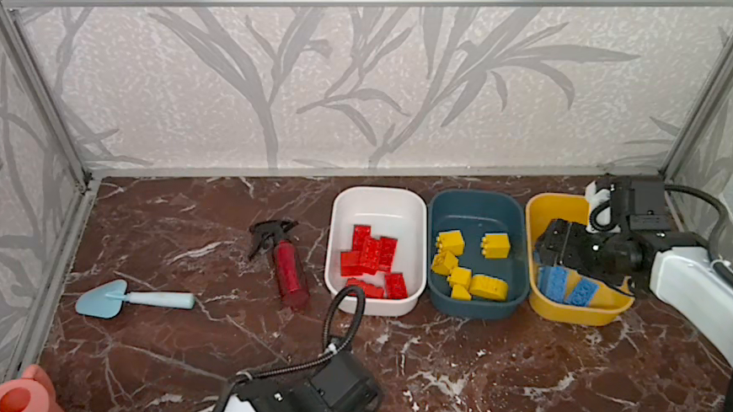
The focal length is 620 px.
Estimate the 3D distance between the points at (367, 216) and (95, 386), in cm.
53.1
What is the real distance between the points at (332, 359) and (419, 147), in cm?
65.6
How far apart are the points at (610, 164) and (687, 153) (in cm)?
14.0
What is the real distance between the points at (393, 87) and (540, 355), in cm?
52.8
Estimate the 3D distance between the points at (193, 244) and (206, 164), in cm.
21.4
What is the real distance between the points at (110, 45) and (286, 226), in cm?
42.7
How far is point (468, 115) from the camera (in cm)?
117.9
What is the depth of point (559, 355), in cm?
98.0
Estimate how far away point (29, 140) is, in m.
1.100
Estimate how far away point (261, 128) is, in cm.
119.9
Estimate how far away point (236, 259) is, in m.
1.102
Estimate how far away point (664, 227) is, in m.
0.748
